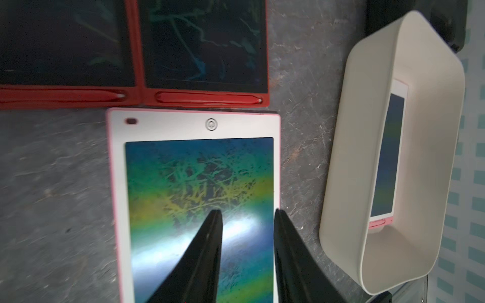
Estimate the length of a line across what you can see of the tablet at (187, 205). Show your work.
Actual size ≈ 19.2 cm
Opposite edges: (113, 205), (279, 205)
Apparent size = 279 - 113 = 166 px
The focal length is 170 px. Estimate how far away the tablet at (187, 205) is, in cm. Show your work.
Depth = focal length × actual size / apparent size = 170 × 19.2 / 166 = 19.7 cm
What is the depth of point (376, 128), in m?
0.23
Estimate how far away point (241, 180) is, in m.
0.22
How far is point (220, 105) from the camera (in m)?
0.20
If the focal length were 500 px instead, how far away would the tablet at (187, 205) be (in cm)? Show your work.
Depth = focal length × actual size / apparent size = 500 × 19.2 / 166 = 57.8 cm
